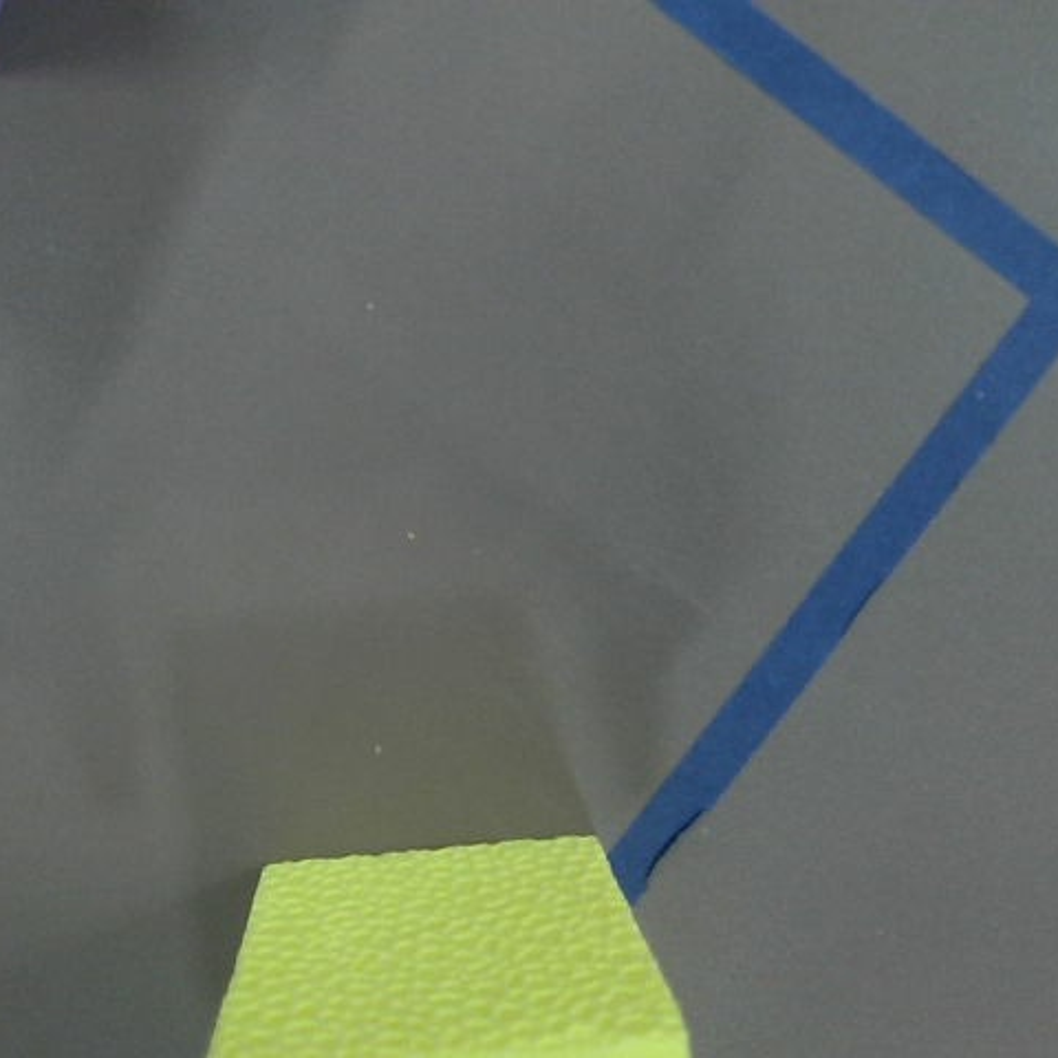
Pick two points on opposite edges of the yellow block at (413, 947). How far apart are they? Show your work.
Physical size ≈ 6.0 cm
Opposite edges: (241, 947), (649, 947)
Size in pixels = 649 − 241 = 408 px
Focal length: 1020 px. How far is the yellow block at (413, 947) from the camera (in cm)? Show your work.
Distance = focal length × physical size ÷ size in pixels = 1020 × 6.0 ÷ 408 = 15.0 cm
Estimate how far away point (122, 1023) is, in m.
0.189
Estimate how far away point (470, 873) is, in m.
0.174
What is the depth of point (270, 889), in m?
0.174
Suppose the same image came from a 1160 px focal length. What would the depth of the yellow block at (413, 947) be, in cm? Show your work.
Distance = focal length × physical size ÷ size in pixels = 1160 × 6.0 ÷ 408 = 17.1 cm
